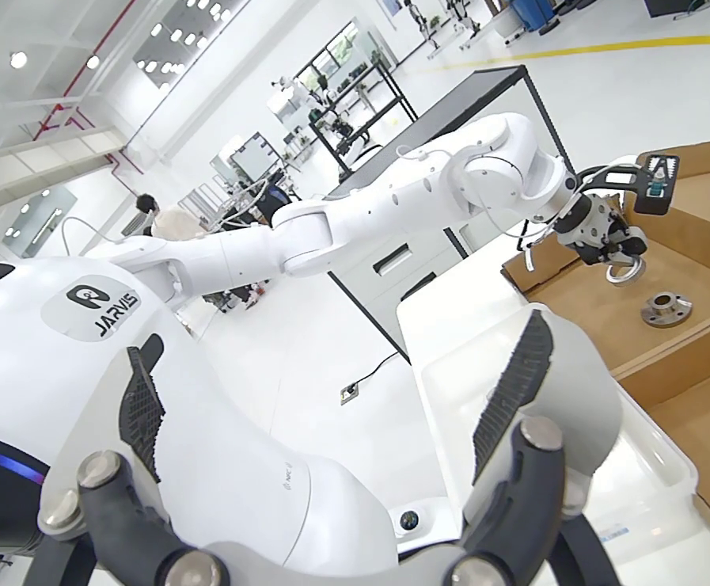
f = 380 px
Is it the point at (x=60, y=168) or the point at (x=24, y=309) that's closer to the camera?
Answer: The point at (x=24, y=309).
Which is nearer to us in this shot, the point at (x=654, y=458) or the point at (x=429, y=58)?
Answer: The point at (x=654, y=458).
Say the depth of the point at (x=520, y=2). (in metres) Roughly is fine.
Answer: 3.6 meters.
